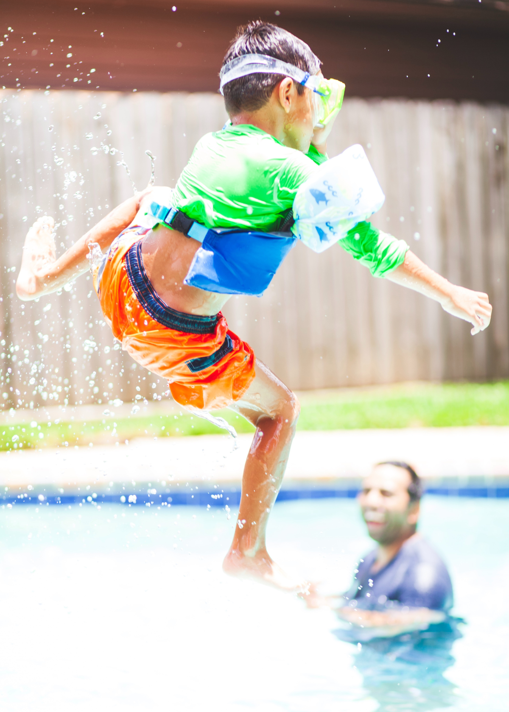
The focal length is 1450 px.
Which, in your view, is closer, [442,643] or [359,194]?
[359,194]

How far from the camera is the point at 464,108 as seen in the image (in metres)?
15.9

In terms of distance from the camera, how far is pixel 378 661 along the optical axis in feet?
23.0

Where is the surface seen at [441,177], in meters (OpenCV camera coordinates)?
(2.04, -1.95, 15.78)

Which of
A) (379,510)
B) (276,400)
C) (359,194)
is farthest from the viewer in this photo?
(379,510)

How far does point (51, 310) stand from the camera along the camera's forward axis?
45.6 feet

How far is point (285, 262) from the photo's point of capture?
1495cm

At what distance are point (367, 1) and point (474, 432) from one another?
16.2 feet

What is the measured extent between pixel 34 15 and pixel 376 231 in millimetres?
9241

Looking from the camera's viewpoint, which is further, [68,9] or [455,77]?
[455,77]

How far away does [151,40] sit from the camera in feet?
45.1

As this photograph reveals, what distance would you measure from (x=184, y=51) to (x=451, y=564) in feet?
20.5

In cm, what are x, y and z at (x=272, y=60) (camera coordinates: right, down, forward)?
(6, -90, 442)

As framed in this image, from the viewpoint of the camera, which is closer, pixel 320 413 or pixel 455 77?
pixel 320 413

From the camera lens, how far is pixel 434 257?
15.7 meters

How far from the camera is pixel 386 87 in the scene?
50.9 feet

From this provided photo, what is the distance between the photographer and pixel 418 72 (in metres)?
15.7

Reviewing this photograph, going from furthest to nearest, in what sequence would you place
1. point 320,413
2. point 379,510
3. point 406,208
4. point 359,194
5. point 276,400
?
point 406,208, point 320,413, point 379,510, point 276,400, point 359,194

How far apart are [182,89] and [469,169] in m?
3.49

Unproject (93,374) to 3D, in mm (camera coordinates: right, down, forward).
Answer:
(-1586, 182, 14250)

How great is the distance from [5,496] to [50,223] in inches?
192

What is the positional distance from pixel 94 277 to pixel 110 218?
10.6 inches

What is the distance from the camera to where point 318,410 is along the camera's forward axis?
43.8ft
